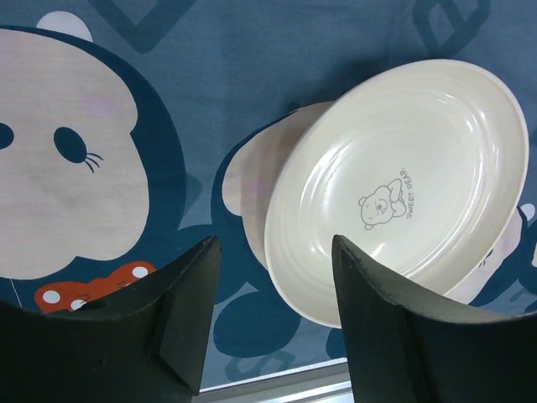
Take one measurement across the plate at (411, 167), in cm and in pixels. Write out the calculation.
Actual span ≈ 19.3 cm
Edge pixels: (287, 303), (505, 84)
Span in the image = √((505 − 287)² + (303 − 84)²) = 309 px
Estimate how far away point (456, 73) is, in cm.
18.8
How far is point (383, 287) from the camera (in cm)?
8.6
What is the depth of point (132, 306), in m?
0.07
